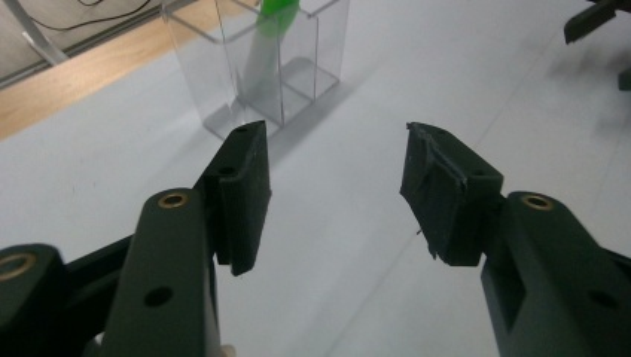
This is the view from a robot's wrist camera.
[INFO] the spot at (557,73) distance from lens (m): 0.331
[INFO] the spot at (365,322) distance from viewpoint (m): 0.190
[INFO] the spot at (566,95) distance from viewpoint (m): 0.311
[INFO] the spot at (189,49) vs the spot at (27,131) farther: spot at (27,131)
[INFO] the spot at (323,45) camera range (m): 0.260
